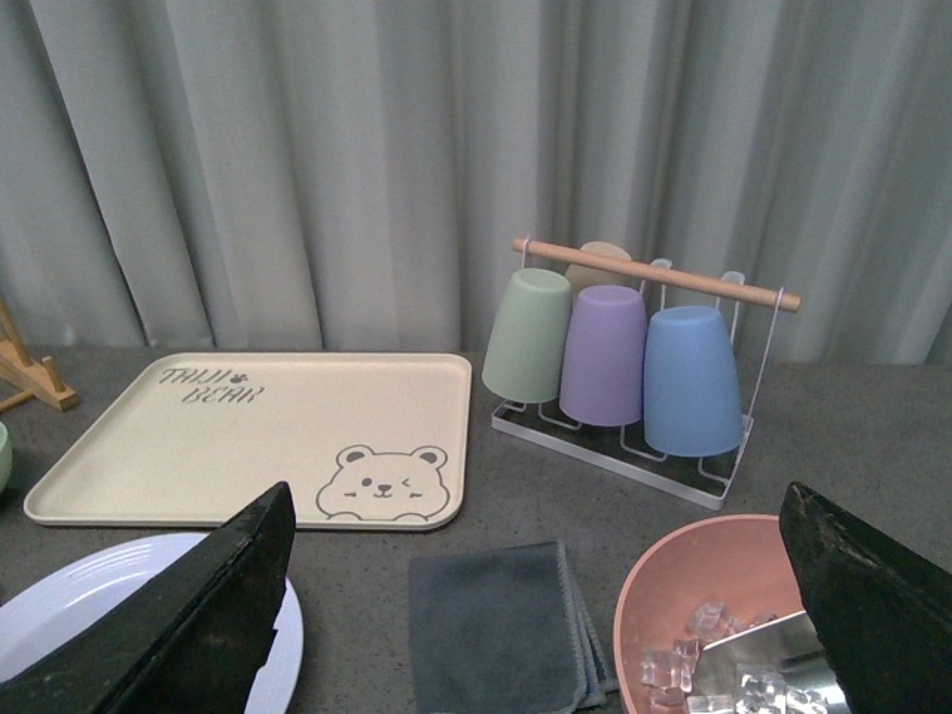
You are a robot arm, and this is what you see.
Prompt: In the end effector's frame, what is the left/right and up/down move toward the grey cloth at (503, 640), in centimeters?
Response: 0.9 centimetres right / 28.7 centimetres down

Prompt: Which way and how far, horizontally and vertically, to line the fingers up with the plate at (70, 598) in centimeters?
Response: 29.1 centimetres left / 27.5 centimetres down

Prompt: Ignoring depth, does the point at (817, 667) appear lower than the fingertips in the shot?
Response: yes

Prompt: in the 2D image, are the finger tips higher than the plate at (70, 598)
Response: yes

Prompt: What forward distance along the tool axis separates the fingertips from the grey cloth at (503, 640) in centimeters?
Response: about 17.3 centimetres

